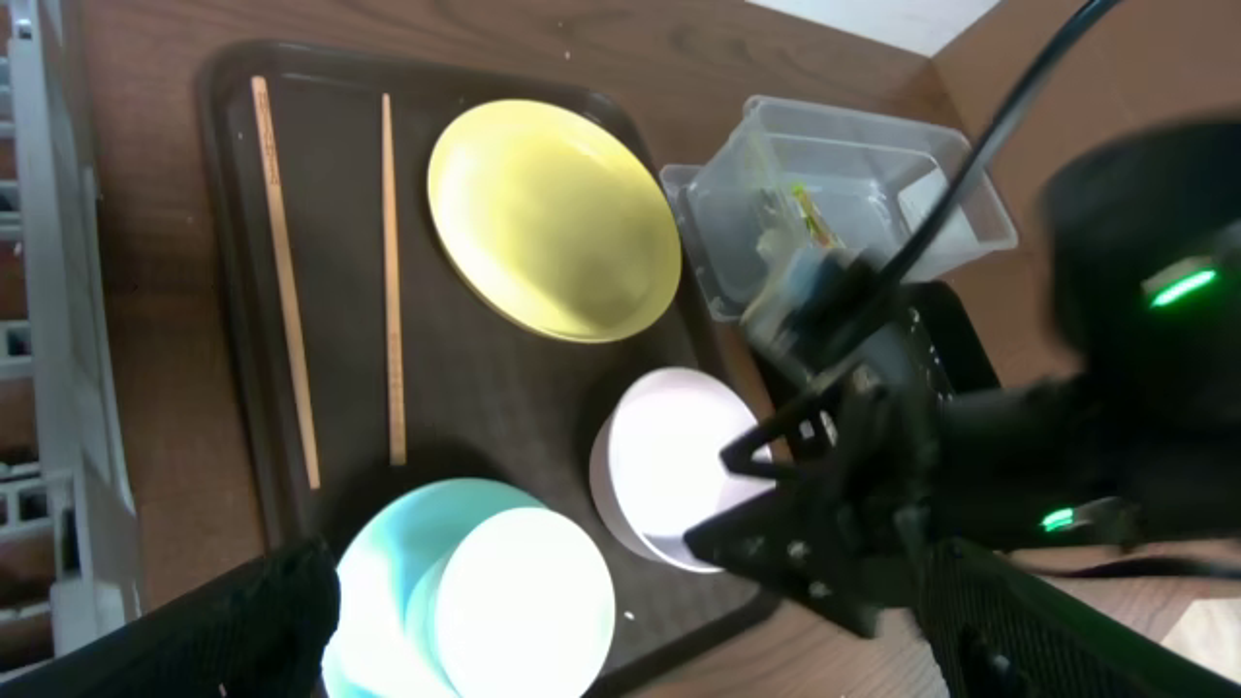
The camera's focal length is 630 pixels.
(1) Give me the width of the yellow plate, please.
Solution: approx. 18.5 centimetres
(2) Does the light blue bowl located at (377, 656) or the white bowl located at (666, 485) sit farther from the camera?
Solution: the white bowl
